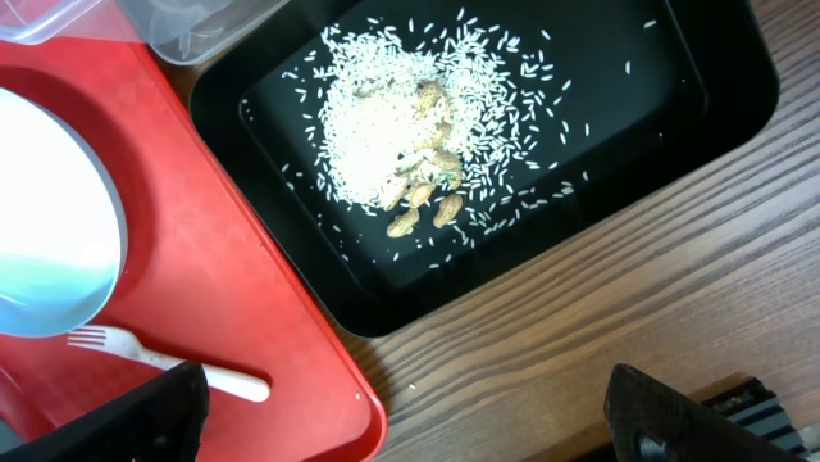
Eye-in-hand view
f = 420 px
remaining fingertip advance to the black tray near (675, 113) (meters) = 0.183
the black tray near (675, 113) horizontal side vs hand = right
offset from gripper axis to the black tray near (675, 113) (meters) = 0.160 right, then 0.032 up
